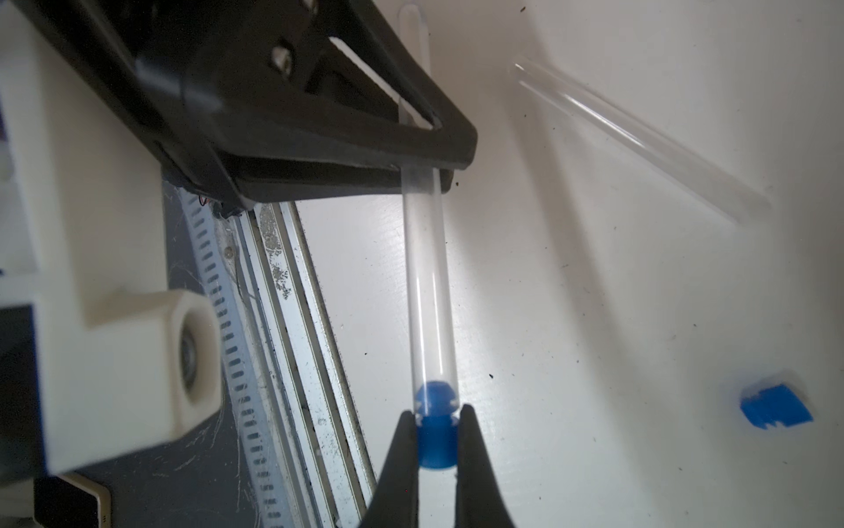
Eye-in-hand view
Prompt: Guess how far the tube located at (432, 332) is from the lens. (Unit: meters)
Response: Around 0.094 m.

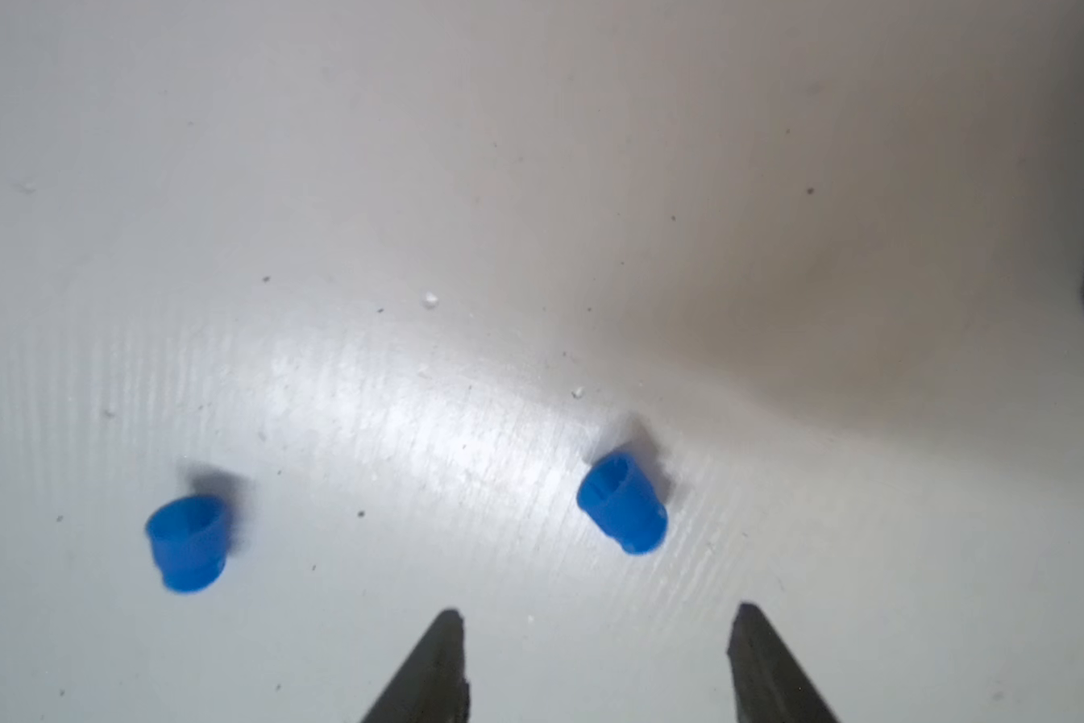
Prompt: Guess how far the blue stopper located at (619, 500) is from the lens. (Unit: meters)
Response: Around 0.127 m.

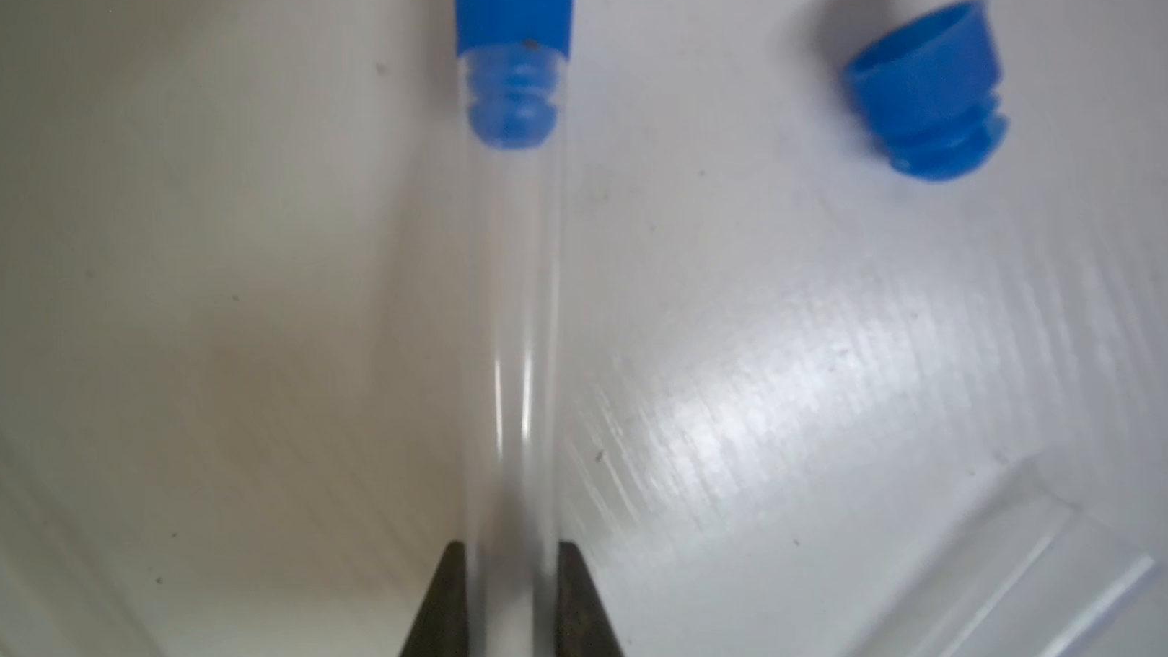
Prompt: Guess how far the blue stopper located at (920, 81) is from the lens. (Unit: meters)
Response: Around 0.065 m.

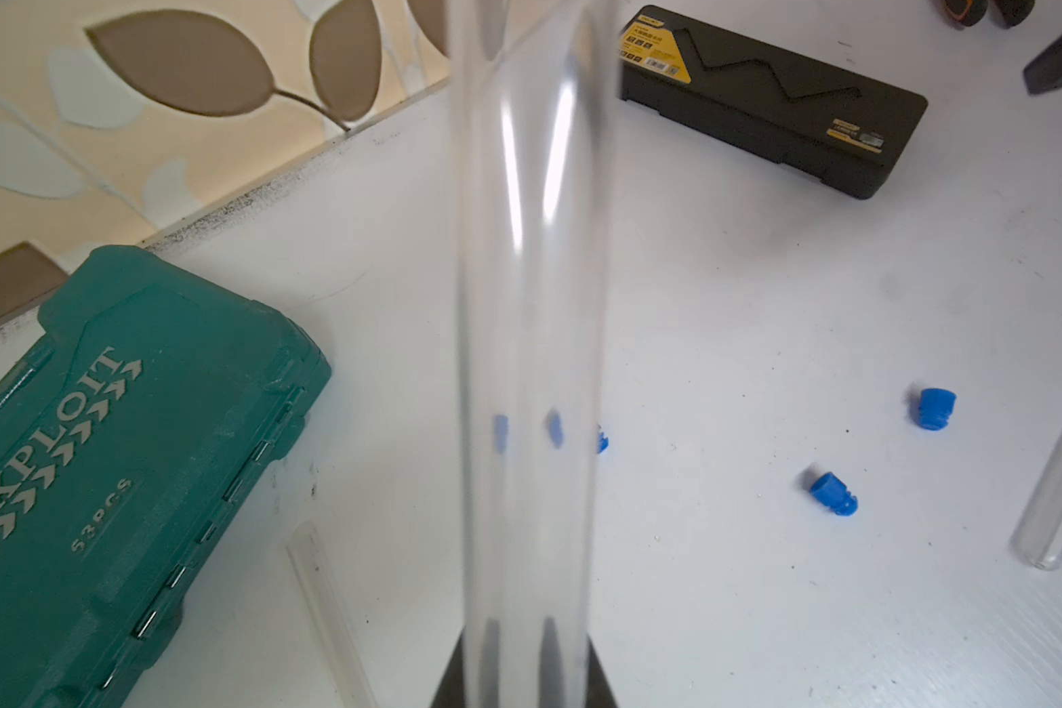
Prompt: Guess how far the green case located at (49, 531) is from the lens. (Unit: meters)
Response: Around 0.237 m.

